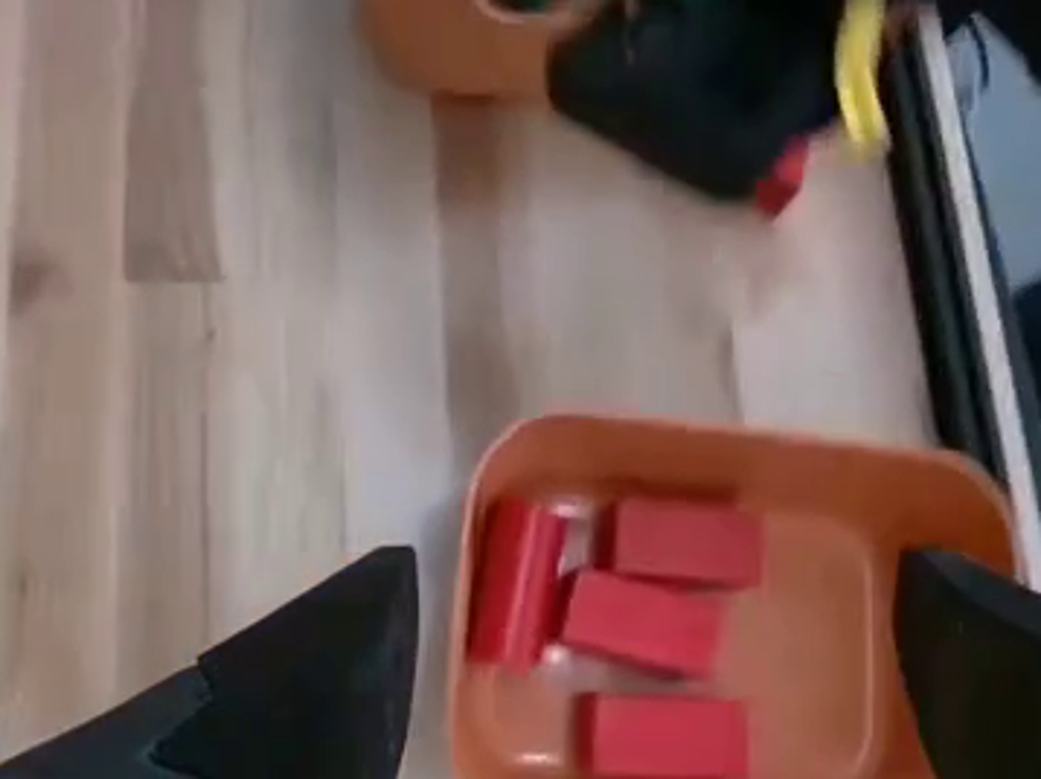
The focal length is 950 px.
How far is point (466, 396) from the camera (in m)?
0.40
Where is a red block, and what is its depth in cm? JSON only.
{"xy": [646, 626], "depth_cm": 36.3}
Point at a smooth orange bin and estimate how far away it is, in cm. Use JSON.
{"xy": [853, 501], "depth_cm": 39.7}
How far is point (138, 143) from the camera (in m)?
0.40
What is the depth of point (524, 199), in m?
0.43
